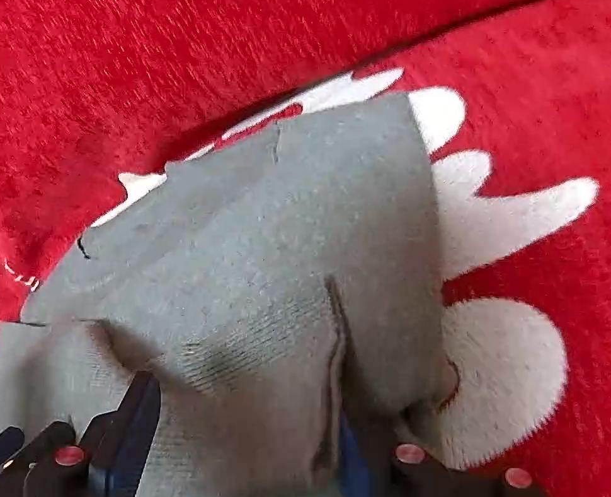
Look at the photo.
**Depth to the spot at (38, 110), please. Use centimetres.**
24.6 centimetres

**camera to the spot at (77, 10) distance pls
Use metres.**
0.203 metres

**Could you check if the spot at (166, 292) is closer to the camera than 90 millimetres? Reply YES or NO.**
NO

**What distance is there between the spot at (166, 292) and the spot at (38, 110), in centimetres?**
20.2 centimetres

